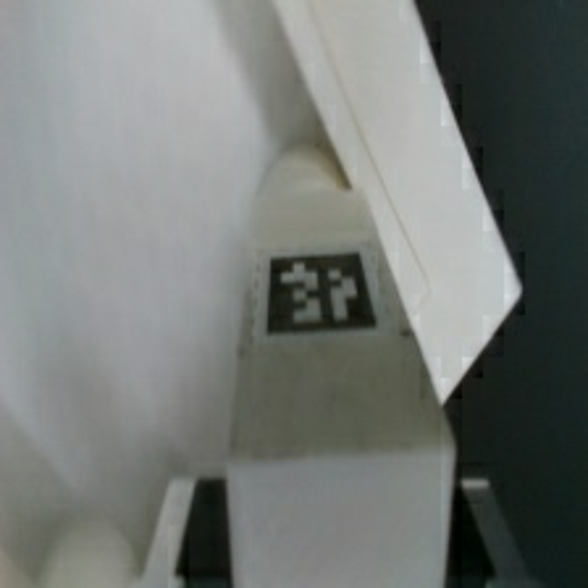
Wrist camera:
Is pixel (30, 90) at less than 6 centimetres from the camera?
no
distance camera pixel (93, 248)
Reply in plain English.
14.1 centimetres from the camera.
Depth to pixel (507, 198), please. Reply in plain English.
14.8 centimetres or so.
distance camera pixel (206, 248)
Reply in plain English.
The depth is 14.4 centimetres.
